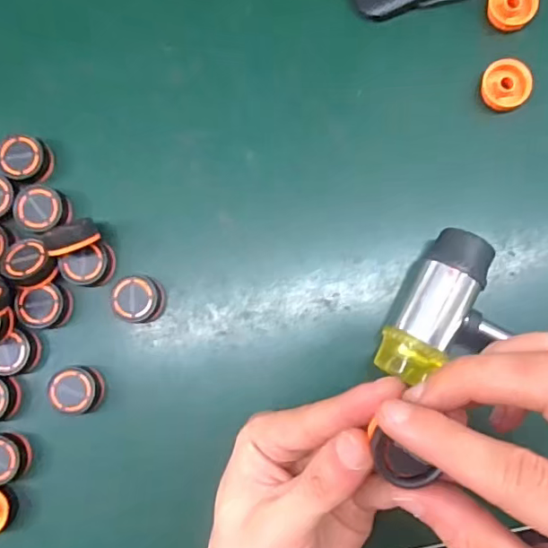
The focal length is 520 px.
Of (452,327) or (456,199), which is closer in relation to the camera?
(452,327)

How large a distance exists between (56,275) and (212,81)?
0.441 feet

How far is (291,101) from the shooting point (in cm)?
29.5

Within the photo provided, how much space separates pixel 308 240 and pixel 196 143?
0.082 metres

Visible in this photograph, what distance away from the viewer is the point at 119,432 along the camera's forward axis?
28.4cm

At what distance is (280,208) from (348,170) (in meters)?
0.043

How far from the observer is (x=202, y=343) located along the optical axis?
0.921ft

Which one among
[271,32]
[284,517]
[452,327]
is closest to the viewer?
[284,517]

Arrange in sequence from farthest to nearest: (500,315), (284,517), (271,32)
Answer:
(271,32)
(500,315)
(284,517)

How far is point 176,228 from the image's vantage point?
0.290 metres

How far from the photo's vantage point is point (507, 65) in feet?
0.901

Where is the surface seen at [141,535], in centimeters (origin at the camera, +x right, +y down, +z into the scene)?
(-6.9, 13.9, 27.3)

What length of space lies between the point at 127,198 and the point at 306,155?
0.329ft

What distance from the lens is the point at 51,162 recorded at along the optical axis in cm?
30.1

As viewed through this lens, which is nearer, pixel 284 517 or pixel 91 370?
pixel 284 517

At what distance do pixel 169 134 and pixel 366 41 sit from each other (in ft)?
0.397

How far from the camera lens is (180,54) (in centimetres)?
30.1

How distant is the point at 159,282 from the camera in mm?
283

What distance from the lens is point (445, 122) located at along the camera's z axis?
28.6 centimetres

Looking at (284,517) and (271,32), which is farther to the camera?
(271,32)

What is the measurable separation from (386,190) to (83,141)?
16.9cm

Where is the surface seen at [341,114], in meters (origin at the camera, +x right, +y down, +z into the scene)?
(0.039, -0.088, 0.292)

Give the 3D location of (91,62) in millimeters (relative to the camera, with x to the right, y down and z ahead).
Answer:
(-98, -115, 307)
